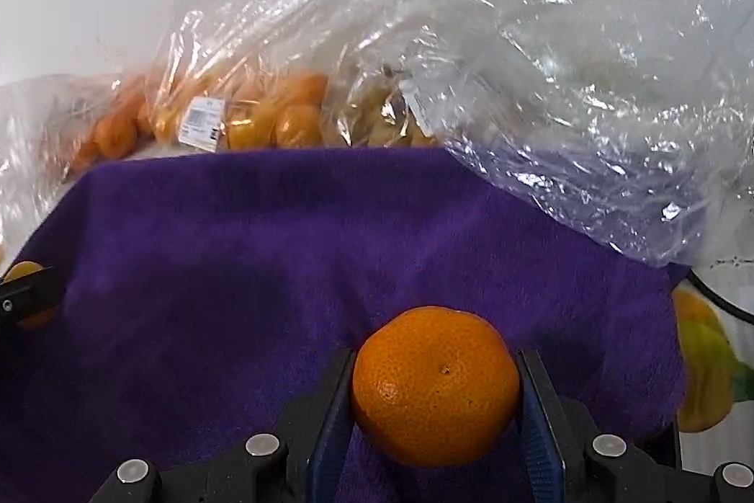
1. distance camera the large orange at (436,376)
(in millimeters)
99 mm
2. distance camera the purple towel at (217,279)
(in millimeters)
198 mm
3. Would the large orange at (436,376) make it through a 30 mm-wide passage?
nope
